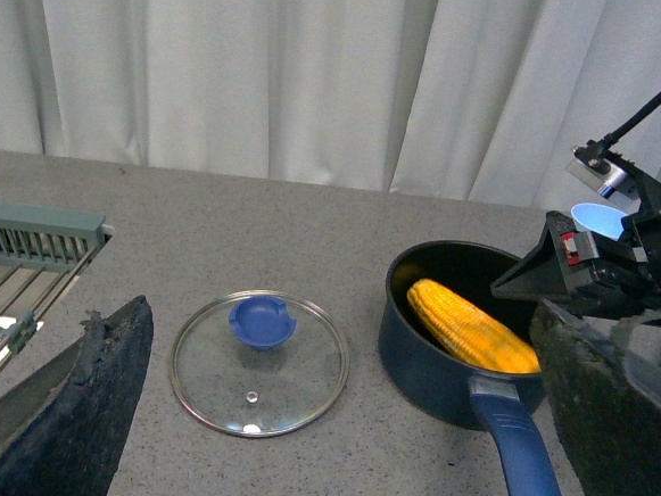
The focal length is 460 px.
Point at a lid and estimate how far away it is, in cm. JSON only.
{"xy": [259, 362], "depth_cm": 43.2}
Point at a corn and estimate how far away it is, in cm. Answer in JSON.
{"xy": [468, 331], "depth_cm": 39.6}
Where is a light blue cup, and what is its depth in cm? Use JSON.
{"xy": [598, 217], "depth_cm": 55.7}
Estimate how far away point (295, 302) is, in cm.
50.4
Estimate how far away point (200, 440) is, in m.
0.363
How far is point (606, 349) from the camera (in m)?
0.079
